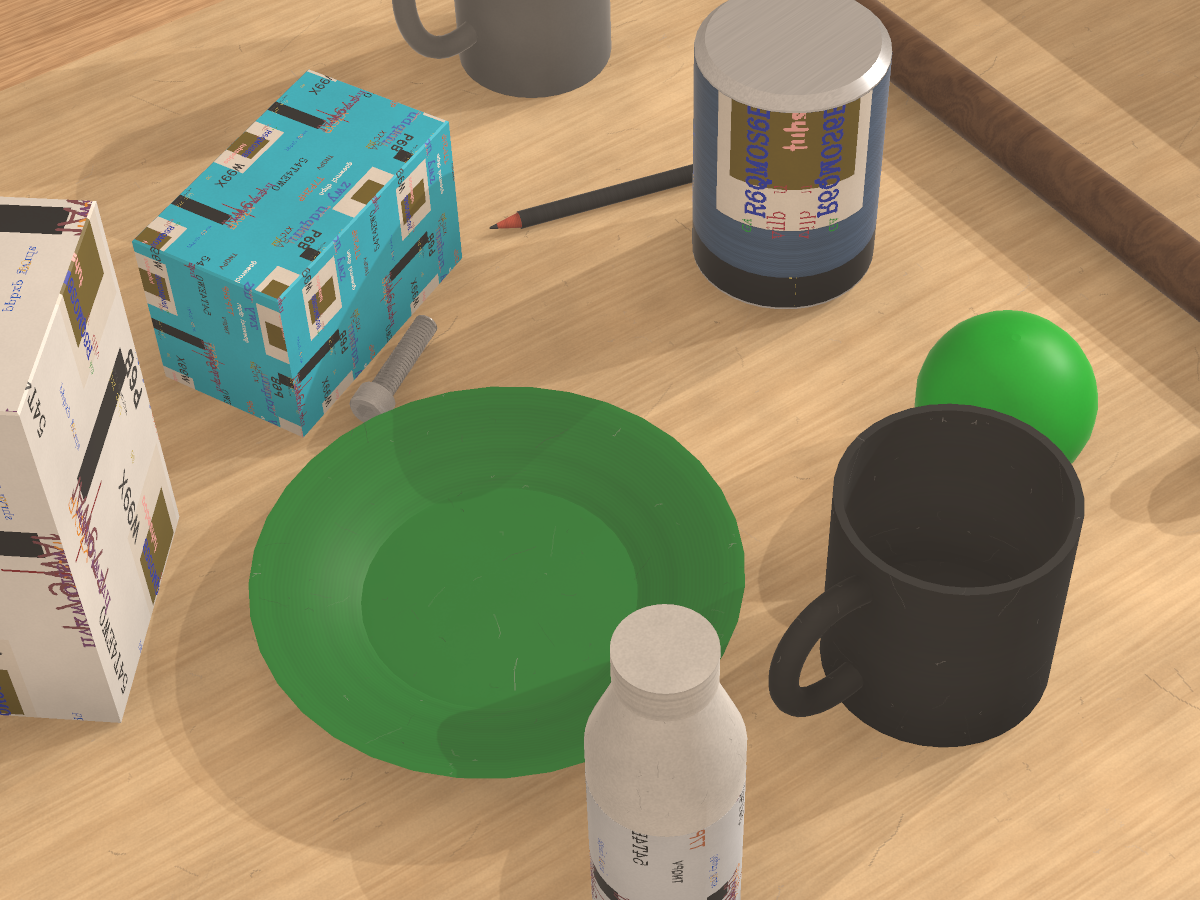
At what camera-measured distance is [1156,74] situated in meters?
0.98

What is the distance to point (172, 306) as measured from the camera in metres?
0.83

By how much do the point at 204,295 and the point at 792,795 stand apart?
28.2cm

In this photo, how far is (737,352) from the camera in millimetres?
871

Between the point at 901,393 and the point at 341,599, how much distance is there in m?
0.23

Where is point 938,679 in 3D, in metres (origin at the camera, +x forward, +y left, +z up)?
(0.718, -0.110, -0.075)

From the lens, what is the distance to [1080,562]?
79.8 centimetres

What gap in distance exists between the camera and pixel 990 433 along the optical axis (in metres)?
0.74

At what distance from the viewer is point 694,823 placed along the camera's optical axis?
0.62 metres

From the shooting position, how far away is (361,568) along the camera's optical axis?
31.40 inches

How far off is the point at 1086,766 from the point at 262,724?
0.28 metres

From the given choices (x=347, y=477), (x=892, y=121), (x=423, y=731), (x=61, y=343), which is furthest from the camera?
(x=892, y=121)

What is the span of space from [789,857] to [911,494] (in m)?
0.13

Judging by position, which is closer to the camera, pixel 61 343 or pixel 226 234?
pixel 61 343

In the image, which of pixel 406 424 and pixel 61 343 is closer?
pixel 61 343

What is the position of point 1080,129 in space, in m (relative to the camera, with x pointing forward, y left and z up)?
(0.953, -0.207, 0.138)

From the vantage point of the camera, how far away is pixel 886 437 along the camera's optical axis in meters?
0.74
